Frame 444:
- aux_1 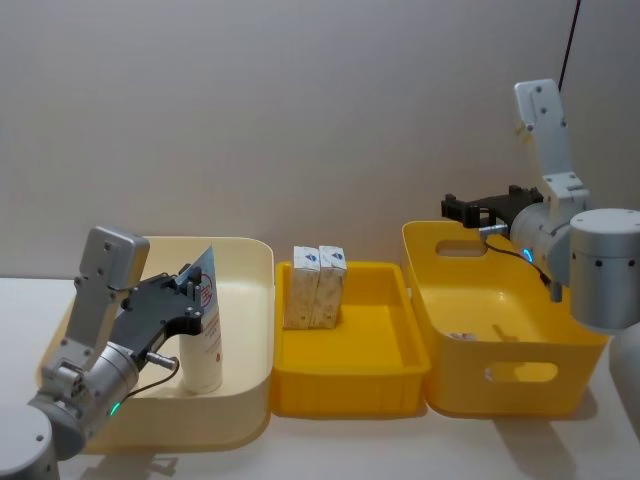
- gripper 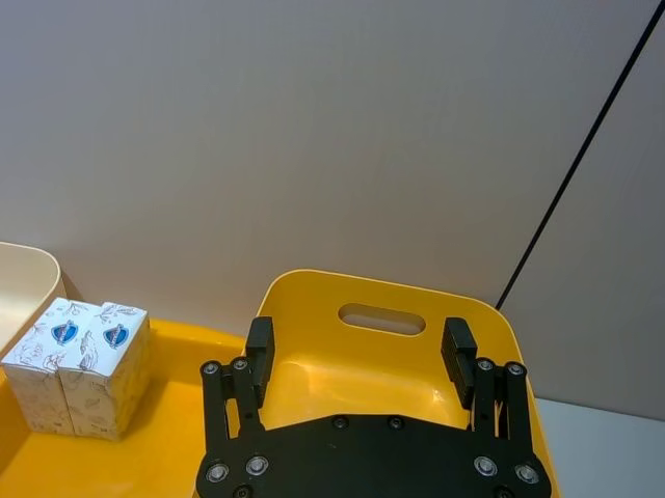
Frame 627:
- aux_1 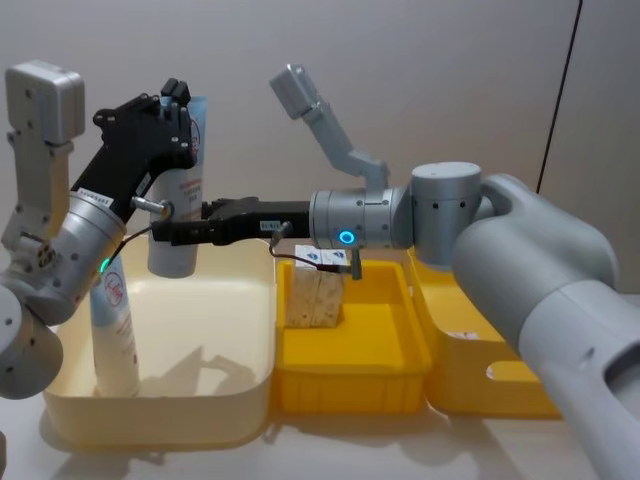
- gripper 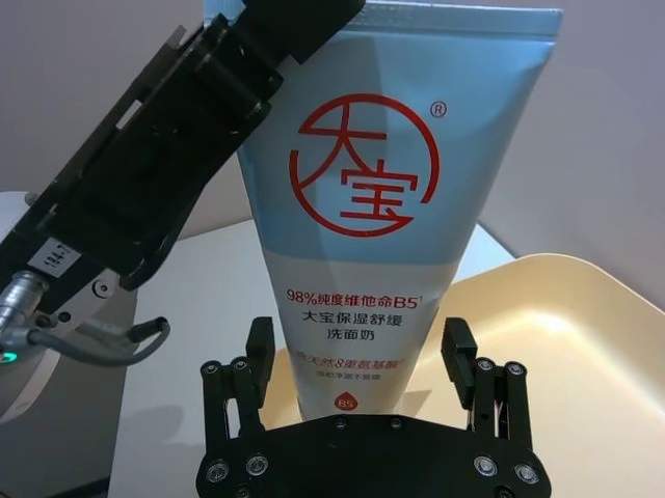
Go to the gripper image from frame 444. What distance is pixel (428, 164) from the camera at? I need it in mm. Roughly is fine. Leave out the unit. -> 279
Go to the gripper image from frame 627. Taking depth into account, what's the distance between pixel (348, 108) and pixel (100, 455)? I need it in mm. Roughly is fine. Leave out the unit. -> 1288
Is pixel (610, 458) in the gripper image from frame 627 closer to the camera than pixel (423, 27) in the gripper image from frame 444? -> No.
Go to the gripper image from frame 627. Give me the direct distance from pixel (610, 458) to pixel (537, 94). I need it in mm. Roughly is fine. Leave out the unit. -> 331
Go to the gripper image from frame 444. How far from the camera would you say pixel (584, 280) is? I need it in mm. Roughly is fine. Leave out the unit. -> 320
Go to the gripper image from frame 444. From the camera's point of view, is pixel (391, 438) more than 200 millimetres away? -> No.
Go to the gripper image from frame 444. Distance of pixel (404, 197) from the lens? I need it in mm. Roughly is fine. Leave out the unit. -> 299
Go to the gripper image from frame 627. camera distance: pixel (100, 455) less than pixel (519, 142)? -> No.
